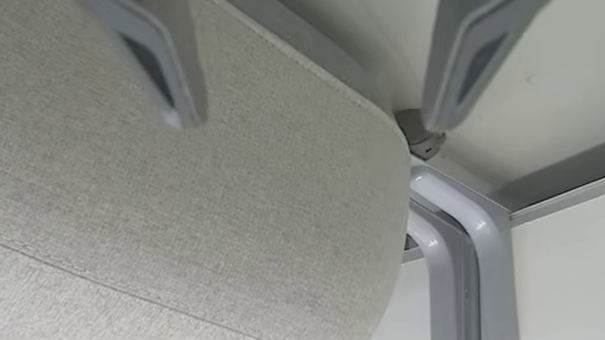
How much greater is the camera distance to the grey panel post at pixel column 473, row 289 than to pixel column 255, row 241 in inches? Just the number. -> 14
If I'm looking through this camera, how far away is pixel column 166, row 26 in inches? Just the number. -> 3
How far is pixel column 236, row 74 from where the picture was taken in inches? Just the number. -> 16
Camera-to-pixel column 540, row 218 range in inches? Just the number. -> 27
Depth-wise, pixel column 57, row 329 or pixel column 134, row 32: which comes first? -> pixel column 134, row 32
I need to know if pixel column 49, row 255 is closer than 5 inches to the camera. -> Nope.
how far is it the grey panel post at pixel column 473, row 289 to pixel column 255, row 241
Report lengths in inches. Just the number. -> 18
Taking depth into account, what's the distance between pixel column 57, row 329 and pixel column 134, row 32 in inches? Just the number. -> 13
